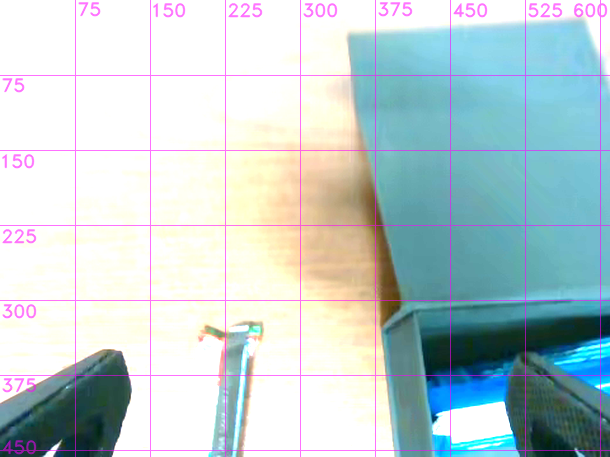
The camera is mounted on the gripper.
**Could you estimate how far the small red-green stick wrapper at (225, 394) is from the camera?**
That's 23.8 cm.

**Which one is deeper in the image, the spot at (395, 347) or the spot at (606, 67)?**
The spot at (606, 67) is the farther one.

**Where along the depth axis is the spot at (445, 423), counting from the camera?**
Roughly 20.7 cm from the viewpoint.

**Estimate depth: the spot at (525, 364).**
Estimated at 8.7 cm.

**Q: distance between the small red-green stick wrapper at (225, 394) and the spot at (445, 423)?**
roughly 12.1 cm

